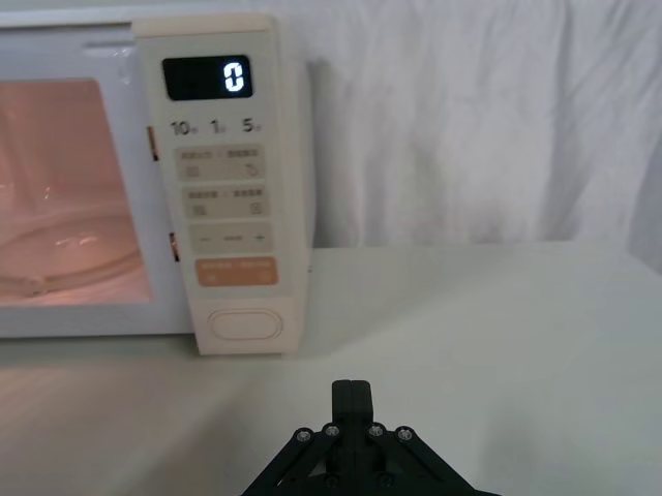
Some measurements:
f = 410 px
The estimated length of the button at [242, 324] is 5.5 cm.
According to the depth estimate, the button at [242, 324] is 31.0 cm from the camera.
